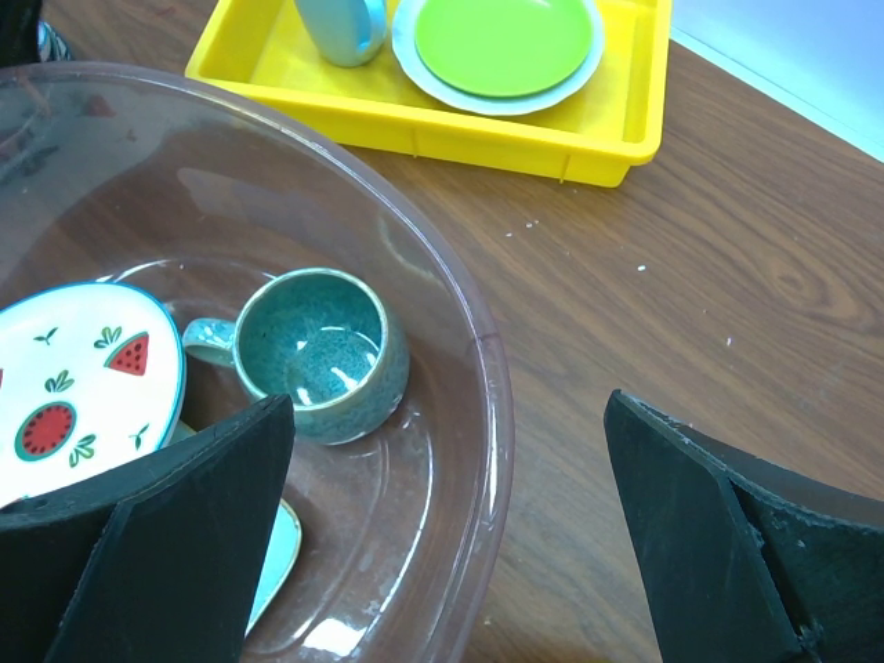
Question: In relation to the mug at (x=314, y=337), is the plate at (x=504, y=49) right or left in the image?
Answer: Right.

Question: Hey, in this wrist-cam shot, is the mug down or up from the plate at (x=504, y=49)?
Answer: Down.

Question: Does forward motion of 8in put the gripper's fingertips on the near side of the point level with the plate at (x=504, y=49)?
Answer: Yep.

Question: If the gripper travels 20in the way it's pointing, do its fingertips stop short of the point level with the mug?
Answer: Nope.

